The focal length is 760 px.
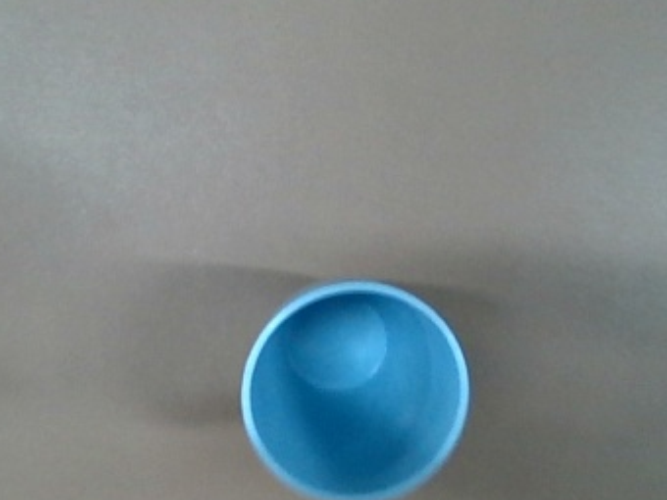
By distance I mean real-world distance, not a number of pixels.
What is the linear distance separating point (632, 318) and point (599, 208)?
5.5 cm

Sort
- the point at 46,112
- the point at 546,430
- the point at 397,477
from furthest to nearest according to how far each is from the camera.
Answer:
the point at 546,430 > the point at 46,112 > the point at 397,477

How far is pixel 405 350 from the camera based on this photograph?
346mm

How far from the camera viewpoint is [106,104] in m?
0.351

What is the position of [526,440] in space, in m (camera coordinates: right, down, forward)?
(0.094, 0.093, 0.376)

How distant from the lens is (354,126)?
35.9 centimetres

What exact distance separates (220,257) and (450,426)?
14.0 centimetres

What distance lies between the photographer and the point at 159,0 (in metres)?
0.349

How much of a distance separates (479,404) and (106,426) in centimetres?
18.3

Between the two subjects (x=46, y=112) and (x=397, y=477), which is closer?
(x=397, y=477)

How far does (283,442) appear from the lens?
291mm

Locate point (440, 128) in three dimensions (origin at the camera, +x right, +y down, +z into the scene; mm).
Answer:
(49, -56, 362)

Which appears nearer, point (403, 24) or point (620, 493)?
point (403, 24)

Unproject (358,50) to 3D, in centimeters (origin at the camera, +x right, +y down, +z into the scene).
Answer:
(1.0, -9.1, 35.7)

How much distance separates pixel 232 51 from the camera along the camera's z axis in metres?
0.353

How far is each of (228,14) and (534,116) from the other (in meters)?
0.148

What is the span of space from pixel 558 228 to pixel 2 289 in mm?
266

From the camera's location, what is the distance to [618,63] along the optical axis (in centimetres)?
36.5

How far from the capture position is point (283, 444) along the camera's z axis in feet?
0.949

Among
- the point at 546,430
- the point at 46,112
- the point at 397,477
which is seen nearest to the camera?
the point at 397,477

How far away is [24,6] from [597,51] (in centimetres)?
26.4

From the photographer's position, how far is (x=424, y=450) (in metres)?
0.283
